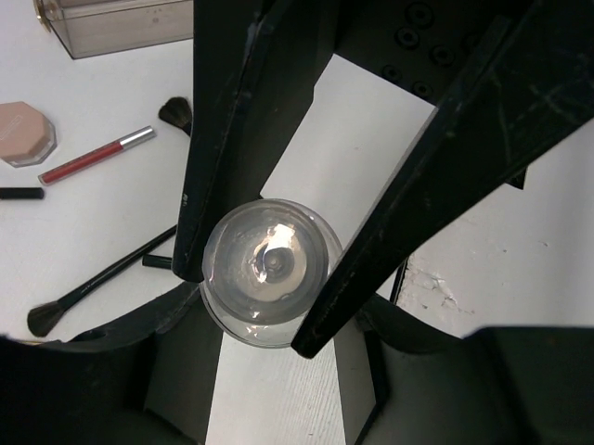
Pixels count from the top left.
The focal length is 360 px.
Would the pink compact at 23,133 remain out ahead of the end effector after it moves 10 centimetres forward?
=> yes
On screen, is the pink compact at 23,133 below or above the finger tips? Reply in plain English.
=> In the photo, the pink compact at 23,133 is above the finger tips.
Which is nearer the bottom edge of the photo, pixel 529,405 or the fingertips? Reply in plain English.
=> Pixel 529,405 is closer to the bottom edge than the fingertips.
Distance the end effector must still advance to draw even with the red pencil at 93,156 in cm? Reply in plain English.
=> Roughly 23.4 centimetres.
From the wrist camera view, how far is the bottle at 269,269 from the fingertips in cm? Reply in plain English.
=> It measures 7.6 centimetres.
